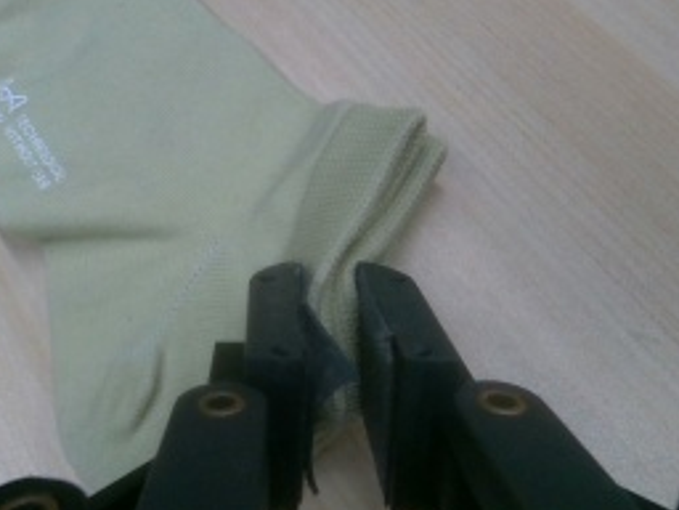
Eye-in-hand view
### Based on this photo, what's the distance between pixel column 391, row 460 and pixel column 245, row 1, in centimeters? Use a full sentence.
The 3D distance between pixel column 391, row 460 and pixel column 245, row 1 comes to 13.4 cm.

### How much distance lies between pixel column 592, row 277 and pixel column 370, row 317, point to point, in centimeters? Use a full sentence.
Pixel column 592, row 277 and pixel column 370, row 317 sit about 6.4 cm from each other.

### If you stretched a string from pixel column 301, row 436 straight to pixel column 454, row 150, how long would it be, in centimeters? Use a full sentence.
A straight line from pixel column 301, row 436 to pixel column 454, row 150 would be 8.9 cm long.

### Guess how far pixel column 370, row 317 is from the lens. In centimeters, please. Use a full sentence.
The photo places pixel column 370, row 317 at a depth of 8.7 cm.

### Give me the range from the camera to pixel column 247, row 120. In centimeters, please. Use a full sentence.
As far as I can tell, pixel column 247, row 120 is 14.6 cm from the camera.

